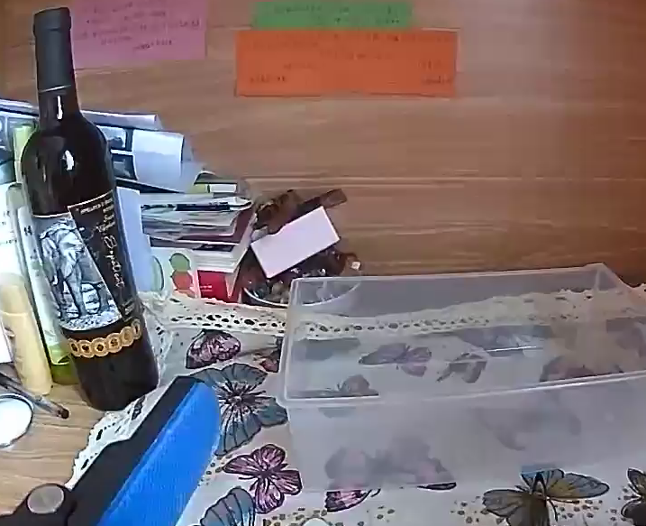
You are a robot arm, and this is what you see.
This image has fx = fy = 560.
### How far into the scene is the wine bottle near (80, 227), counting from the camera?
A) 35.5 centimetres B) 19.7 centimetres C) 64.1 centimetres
A

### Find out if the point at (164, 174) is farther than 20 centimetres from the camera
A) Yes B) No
A

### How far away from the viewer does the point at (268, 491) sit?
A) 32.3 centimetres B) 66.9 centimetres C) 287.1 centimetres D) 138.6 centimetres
A

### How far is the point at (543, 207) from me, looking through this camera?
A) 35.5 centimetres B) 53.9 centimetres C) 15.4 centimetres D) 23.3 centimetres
B

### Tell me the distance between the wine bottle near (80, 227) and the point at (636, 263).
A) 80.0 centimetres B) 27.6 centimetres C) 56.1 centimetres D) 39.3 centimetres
C

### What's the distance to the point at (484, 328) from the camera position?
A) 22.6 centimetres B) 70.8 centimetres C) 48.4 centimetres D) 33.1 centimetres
C

